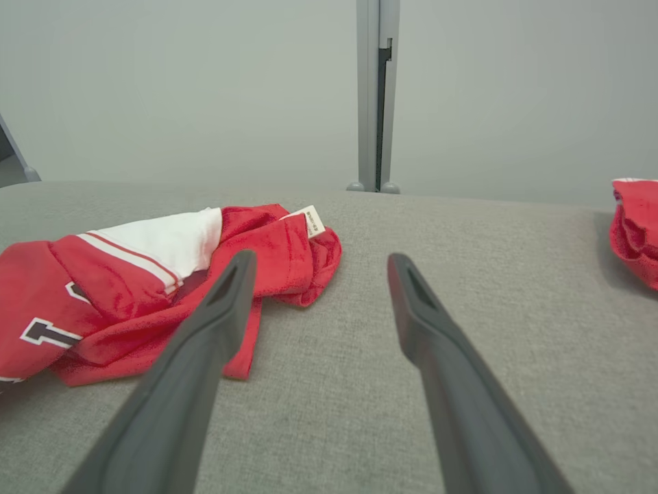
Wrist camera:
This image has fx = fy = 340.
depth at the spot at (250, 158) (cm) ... 71.3
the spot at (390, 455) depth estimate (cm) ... 15.3
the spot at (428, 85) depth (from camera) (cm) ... 55.4
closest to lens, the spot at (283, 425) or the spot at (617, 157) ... spot at (283, 425)
